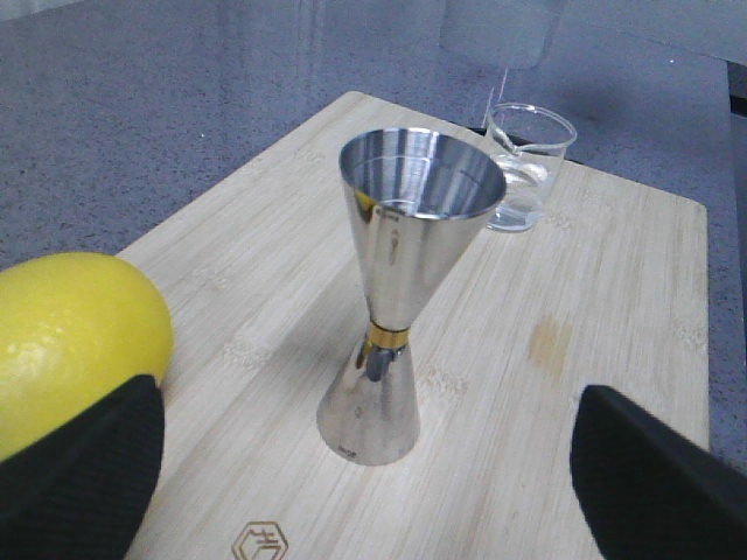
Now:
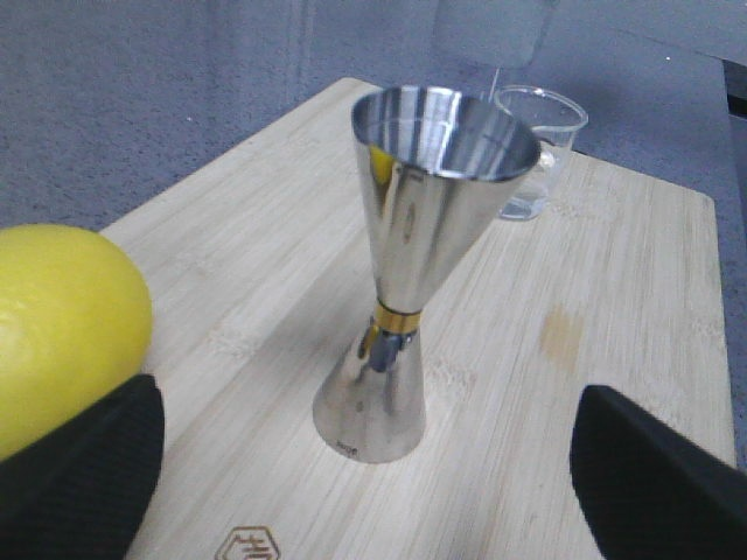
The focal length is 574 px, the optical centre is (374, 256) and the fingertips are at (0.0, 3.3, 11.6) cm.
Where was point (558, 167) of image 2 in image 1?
[551, 179]
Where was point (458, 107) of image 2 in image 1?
[436, 145]
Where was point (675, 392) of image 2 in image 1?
[655, 397]
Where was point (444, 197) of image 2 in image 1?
[421, 233]
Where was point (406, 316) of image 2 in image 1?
[396, 333]
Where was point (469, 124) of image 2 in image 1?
[447, 159]
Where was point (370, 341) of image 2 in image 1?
[365, 354]
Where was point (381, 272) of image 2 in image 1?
[370, 296]
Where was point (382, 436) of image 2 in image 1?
[378, 441]
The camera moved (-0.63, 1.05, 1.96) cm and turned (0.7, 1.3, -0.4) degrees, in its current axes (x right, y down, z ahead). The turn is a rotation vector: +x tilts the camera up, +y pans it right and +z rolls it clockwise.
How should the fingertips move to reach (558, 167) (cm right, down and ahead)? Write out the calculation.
In image 1: (551, 179)
Lens distortion: small
Corrected for the turn = (551, 179) rotated by (-0.7, -1.3, 0.4) degrees = (537, 188)
Disparity in x = 537 - 558 = -21 px
Pixels from centre = 537 - 374 = 163 px
Depth = (focal length * move right - pixels from centre * move ahead) / disparity = (574 * (-0.63) - 163 * 1.96) / (-21) = (-361.62 - 319.48) / (-21) = -681.1 / (-21) = 32.4 cm
Right of the camera = (x - centre x) * depth / focal length = (558 - 374) * 32.4 / 574 = 10.4 cm
Down from the camera = (y - centre y) * depth / focal length = (167 - 256) * 32.4 / 574 = -5.0 cm
From the fingertips = (right, down, depth) - fingertips = (10.4, -5.0, 32.4) - (0.0, 3.3, 11.6) = (10.4, -8.3, 20.8) cm
Between the fingers? no
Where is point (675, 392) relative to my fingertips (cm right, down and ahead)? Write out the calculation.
In image 1: (655, 397)
Lens distortion: small
Corrected for the turn = (655, 397) rotated by (-0.7, -1.3, 0.4) degrees = (639, 405)
Disparity in x = 639 - 675 = -36 px
Pixels from centre = 639 - 374 = 265 px
Depth = (focal length * move right - pixels from centre * move ahead) / disparity = (574 * (-0.63) - 265 * 1.96) / (-36) = (-361.62 - 519.4) / (-36) = -881.02 / (-36) = 24.5 cm
Right of the camera: about 12.7 cm
Down from the camera: about 5.7 cm
From the fingertips = (right, down, depth) - fingertips = (12.7, 5.7, 24.5) - (0.0, 3.3, 11.6) = (12.7, 2.4, 12.9) cm
Between the fingers? no
